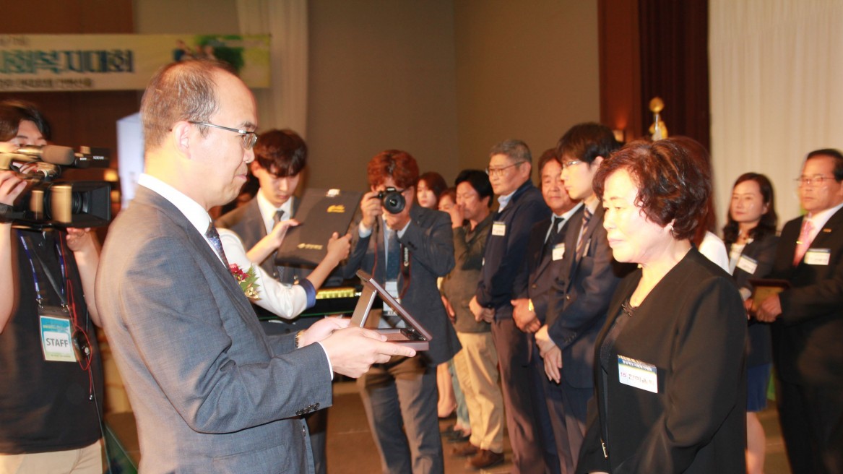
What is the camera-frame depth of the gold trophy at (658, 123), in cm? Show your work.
Edges: (653, 97), (659, 140)
Real size across the line of sight ~ 35.1 cm
Apparent size = sqrt((659 - 653)**2 + (140 - 97)**2) = 43 px
Focal length ~ 720 px
Distance = focal length * real size / apparent size = 720 * 35.1 / 43 = 587.7 cm
